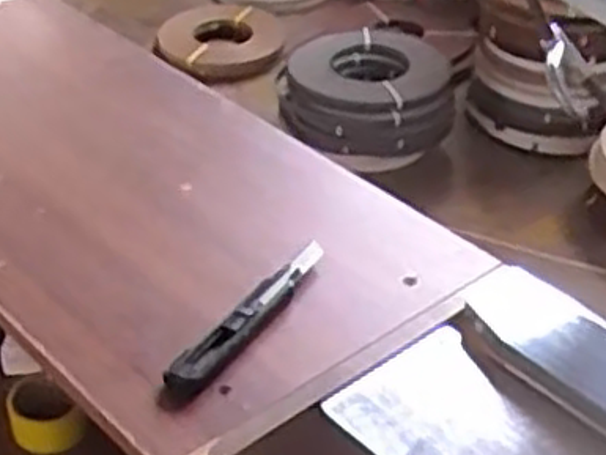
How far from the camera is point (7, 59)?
1.32 meters

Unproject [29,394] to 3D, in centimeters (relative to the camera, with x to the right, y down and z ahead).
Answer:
(-34.4, 21.0, 130.6)

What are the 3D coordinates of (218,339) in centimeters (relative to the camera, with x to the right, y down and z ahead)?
(-6.5, 8.6, 79.4)

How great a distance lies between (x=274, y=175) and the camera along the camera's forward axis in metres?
1.05

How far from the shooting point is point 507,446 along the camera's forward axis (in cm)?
72.5

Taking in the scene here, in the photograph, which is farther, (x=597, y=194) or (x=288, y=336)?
(x=597, y=194)

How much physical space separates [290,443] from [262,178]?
0.36 meters

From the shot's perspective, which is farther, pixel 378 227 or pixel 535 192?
pixel 535 192

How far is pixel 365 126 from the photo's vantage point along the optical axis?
8.839 ft

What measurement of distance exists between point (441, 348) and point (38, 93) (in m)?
0.66

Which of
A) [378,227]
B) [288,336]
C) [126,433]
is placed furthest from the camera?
[378,227]

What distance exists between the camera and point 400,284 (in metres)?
0.87

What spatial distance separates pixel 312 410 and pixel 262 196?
323 millimetres

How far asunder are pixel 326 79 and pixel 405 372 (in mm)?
2244

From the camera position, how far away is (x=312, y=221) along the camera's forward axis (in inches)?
37.88

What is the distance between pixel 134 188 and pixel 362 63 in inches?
78.70

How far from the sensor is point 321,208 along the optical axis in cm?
97.9

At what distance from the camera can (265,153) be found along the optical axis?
1.08 m

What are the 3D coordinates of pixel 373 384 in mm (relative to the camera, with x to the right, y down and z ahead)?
(53, 117, 771)

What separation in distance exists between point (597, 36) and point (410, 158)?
57.0 cm

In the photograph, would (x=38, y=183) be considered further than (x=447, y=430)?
Yes

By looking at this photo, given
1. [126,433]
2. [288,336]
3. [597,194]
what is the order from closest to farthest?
[126,433] < [288,336] < [597,194]

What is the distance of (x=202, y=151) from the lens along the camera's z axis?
1090 mm
